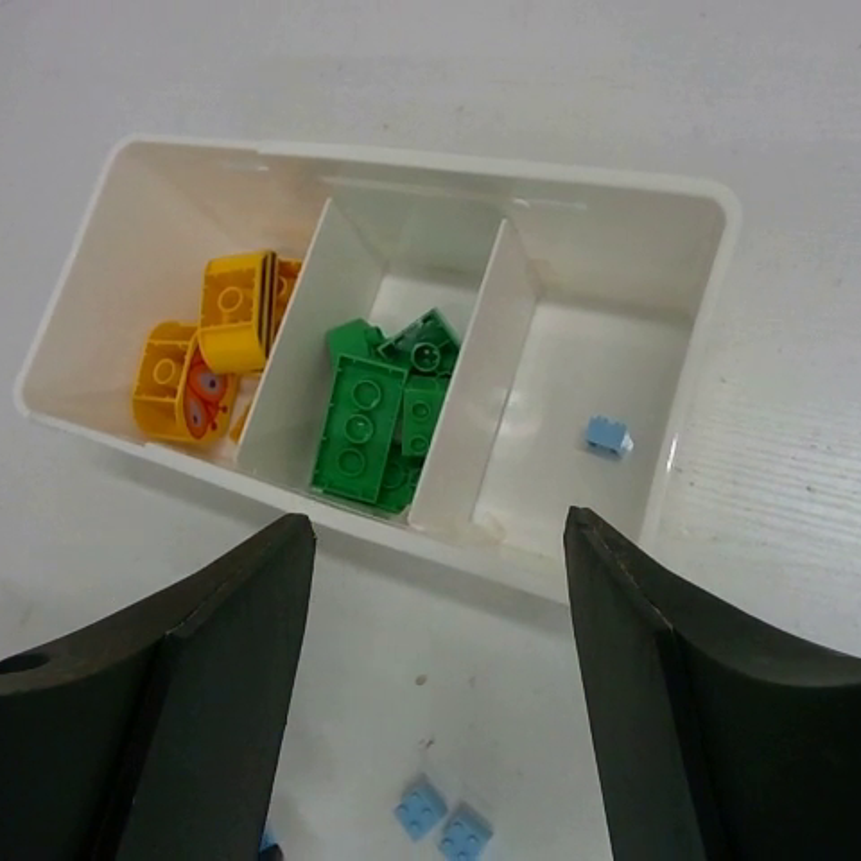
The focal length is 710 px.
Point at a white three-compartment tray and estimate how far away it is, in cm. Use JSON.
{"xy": [576, 277], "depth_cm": 31.1}
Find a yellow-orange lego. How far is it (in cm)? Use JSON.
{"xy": [182, 402], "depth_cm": 34.6}
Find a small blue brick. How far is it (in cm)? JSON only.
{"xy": [420, 808], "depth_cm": 29.6}
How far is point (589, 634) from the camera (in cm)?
12.0
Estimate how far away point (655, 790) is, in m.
0.080
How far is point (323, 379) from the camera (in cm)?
34.0
